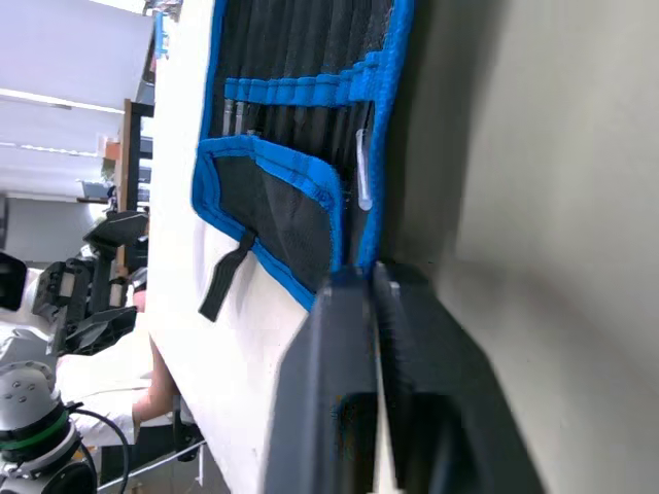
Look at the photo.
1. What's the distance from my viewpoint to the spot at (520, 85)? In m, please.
Roughly 0.085 metres from the viewpoint.
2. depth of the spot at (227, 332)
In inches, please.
I'd say 10.4 inches.
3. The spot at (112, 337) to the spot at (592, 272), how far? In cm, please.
They're about 32.4 centimetres apart.
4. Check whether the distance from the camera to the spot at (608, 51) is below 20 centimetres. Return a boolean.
True
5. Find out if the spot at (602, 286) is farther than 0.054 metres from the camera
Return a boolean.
True
